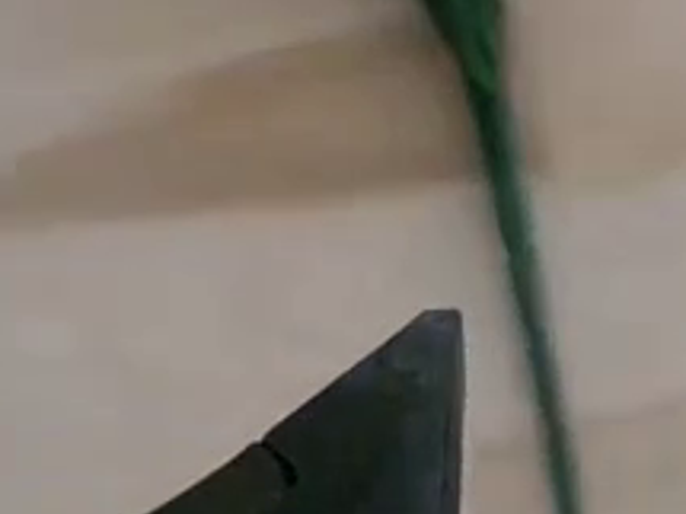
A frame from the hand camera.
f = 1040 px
Query: how about point (346, 7), is it farther than 30 centimetres from the camera
(yes/no)
Result: no
Query: Point (291, 154) from point (161, 474), distance in centimeters?
Result: 6.6
Query: Give an estimate of the distance between point (212, 71) and point (231, 368). [centimeters]
Result: 5.4
Query: How distant is point (346, 7) from point (454, 292) in centimeters?
Result: 5.5
Query: What's the depth of point (291, 154) in this frame in centimeters?
Result: 18.0
Query: I want to know how far point (231, 368) is from the camera. [centimeters]
Result: 19.5
Query: Depth of point (39, 84) from the viewer in centimeters?
Result: 17.7
